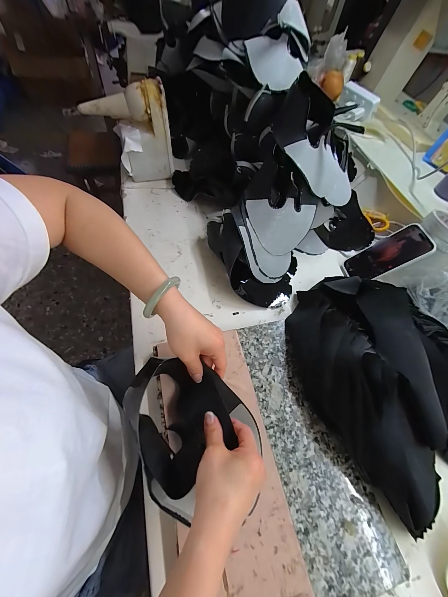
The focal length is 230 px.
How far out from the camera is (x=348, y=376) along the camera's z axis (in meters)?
0.334

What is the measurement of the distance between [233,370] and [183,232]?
37.3 cm

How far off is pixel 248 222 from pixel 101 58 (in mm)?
2515

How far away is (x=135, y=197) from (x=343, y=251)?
578 millimetres

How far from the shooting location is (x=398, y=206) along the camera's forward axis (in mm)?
710

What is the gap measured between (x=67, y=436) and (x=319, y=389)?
34.1 centimetres

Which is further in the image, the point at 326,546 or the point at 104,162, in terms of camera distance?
the point at 104,162

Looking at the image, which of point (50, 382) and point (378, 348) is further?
point (378, 348)

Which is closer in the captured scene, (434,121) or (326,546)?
(326,546)

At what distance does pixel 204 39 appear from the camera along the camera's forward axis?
584 mm

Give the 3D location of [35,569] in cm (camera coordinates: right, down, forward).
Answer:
(-13.8, 19.9, 16.2)

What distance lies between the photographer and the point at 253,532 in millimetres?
284

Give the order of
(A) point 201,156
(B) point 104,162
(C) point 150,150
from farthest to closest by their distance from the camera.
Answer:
(B) point 104,162 > (A) point 201,156 > (C) point 150,150

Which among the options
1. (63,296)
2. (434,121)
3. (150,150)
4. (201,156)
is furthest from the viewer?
(63,296)

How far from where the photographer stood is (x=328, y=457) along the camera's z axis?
33.7 centimetres

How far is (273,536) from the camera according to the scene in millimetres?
283

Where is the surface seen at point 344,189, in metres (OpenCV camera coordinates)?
(0.285, -0.255, 0.544)

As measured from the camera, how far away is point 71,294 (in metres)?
1.252

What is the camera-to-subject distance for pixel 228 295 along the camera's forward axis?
50.0 cm

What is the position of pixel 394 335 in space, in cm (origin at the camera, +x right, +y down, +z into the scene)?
(27.2, 6.0, 35.9)

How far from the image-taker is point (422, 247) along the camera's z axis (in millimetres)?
471

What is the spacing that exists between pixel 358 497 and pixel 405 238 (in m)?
0.498

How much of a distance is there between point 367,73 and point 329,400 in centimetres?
139.1
